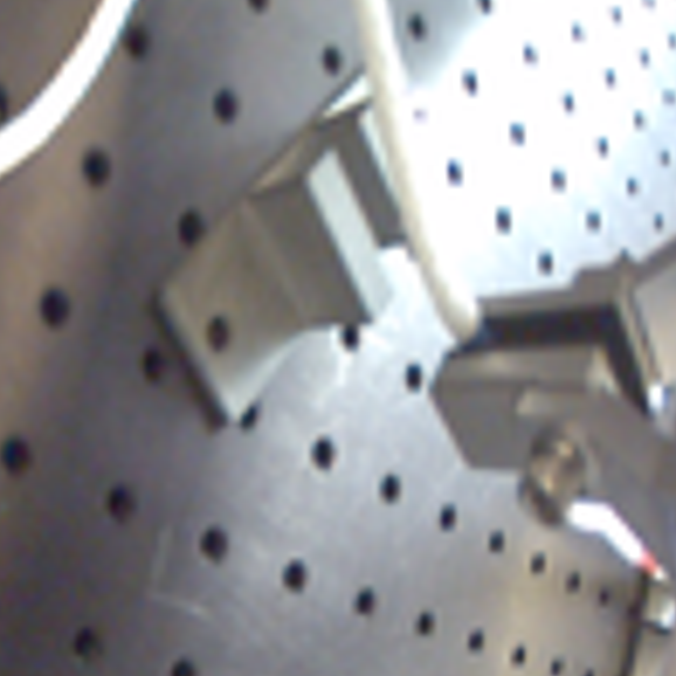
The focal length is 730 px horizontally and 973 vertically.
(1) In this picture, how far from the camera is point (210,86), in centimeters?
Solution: About 16.6 cm
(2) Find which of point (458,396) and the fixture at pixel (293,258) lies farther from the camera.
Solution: The fixture at pixel (293,258)
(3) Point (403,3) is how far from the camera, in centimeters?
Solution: About 20.5 cm
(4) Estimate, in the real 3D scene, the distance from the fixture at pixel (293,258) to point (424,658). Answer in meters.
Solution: About 0.101 m
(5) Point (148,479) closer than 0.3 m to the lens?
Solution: Yes
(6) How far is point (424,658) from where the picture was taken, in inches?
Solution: About 8.1 in
